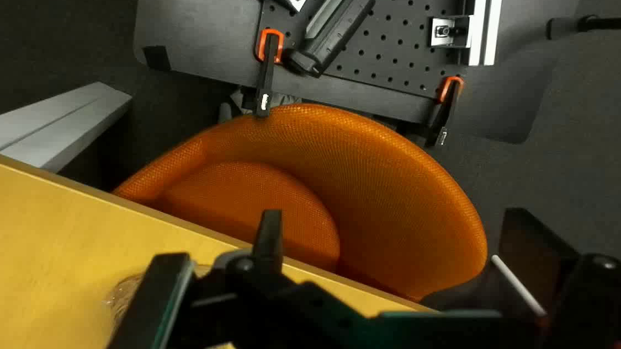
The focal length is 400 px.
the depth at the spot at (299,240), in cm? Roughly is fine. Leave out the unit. 99
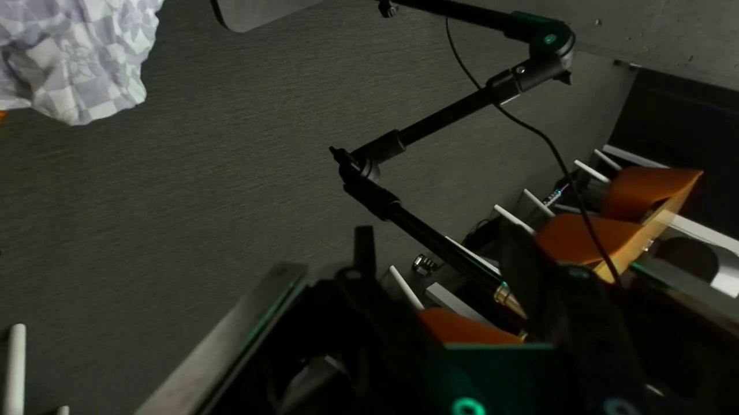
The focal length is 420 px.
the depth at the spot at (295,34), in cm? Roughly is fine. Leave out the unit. 134
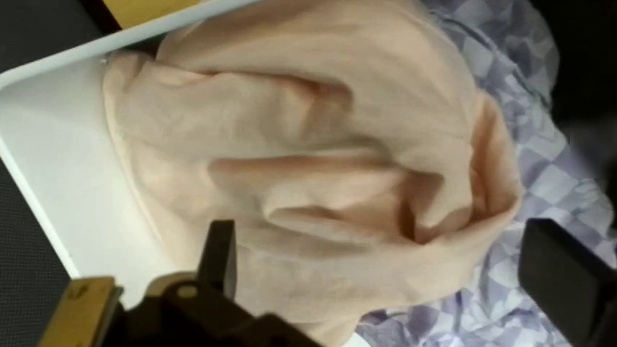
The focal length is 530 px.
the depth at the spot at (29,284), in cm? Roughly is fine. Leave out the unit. 33
